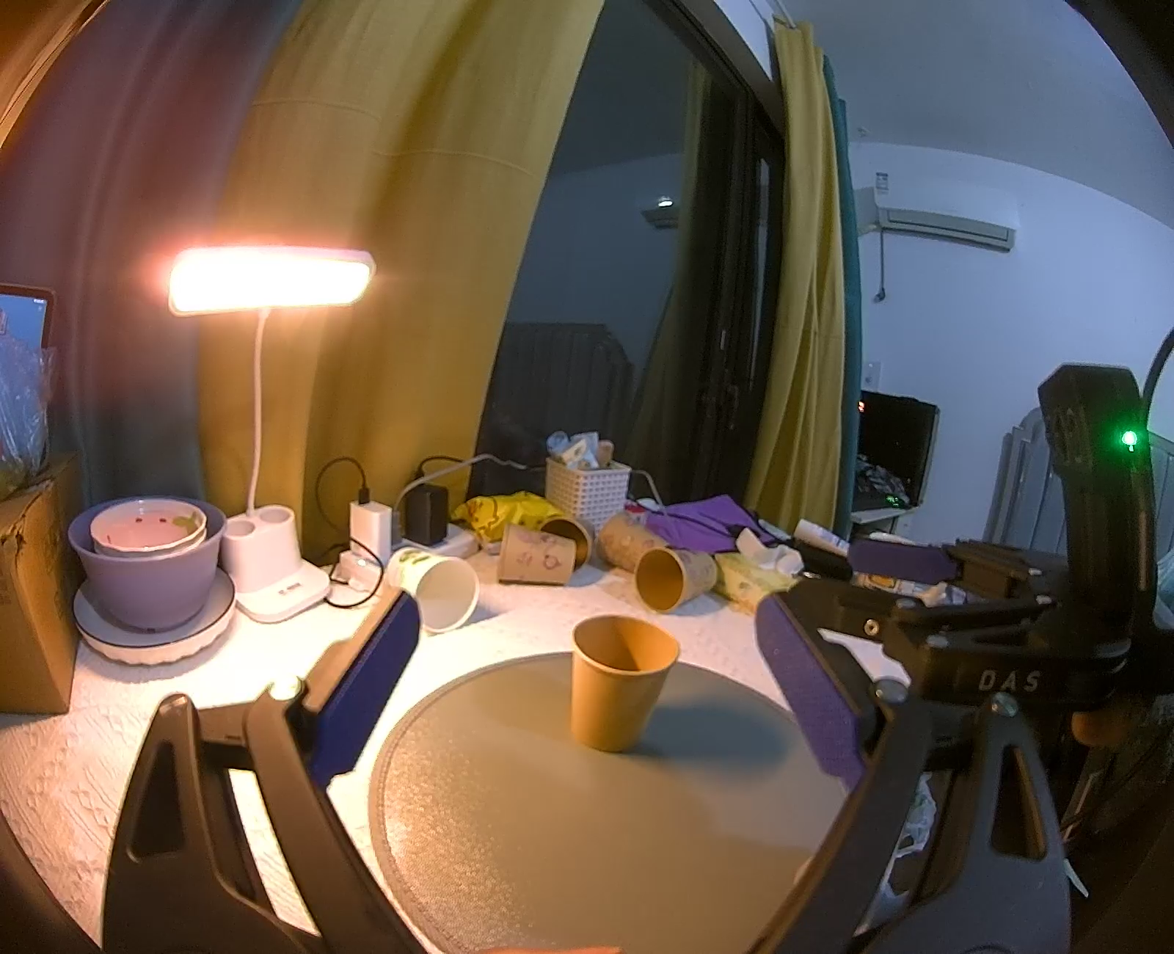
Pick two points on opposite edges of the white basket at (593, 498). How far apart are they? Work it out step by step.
Real span ≈ 12.1 cm
Edge pixels: (545, 493), (625, 498)
Span in the image = √((625 − 545)² + (498 − 493)²) = 80 px
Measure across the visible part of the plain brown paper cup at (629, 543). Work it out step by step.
Real span ≈ 6.2 cm
Edge pixels: (614, 564), (642, 525)
Span in the image = √((642 − 614)² + (564 − 525)²) = 48 px
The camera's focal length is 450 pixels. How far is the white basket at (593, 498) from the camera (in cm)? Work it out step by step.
Depth = focal length × real span ÷ span in the image = 450 × 12.1 ÷ 80 = 68.1 cm
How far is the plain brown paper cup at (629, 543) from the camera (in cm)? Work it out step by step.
Depth = focal length × real span ÷ span in the image = 450 × 6.2 ÷ 48 = 58.1 cm
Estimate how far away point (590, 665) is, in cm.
24.5
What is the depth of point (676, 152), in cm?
113.2
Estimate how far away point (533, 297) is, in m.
0.880
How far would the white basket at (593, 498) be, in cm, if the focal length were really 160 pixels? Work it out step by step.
Depth = focal length × real span ÷ span in the image = 160 × 12.1 ÷ 80 = 24.2 cm
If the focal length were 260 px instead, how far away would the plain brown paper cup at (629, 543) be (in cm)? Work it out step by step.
Depth = focal length × real span ÷ span in the image = 260 × 6.2 ÷ 48 = 33.6 cm
